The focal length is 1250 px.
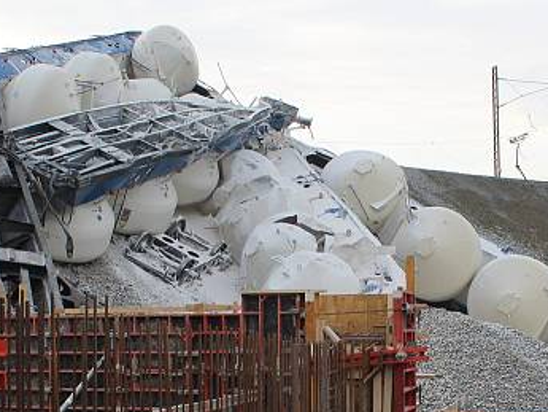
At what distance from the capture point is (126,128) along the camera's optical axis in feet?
87.3

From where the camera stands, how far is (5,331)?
8.32 m

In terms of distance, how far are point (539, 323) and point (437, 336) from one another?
4470mm

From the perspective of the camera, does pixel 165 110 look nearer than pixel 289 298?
No

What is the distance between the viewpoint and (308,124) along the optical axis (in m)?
36.0

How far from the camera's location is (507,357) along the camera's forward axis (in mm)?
22742

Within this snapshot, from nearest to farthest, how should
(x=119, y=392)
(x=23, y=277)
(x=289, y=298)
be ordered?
(x=119, y=392), (x=289, y=298), (x=23, y=277)

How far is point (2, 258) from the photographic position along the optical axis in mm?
22684

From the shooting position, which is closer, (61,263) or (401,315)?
(401,315)

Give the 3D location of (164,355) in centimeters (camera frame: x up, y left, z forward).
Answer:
(-109, 80, 913)

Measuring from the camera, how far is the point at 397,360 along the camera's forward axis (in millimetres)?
15651

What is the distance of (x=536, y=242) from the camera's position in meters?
46.1

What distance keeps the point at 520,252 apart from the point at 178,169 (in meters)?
19.1

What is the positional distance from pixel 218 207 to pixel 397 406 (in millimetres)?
15034

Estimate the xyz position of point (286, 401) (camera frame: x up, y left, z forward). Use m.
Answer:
(-1.76, -0.11, 11.25)

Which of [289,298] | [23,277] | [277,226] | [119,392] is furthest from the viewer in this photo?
[277,226]

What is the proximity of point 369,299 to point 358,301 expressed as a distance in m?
0.20

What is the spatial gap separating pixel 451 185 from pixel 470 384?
29.3 m

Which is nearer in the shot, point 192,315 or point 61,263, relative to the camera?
point 192,315

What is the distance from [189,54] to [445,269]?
935 cm

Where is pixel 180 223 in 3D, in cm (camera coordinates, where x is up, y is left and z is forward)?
(-41, 218, 2923)

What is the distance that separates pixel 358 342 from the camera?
15.7 meters

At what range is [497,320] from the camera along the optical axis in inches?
1108
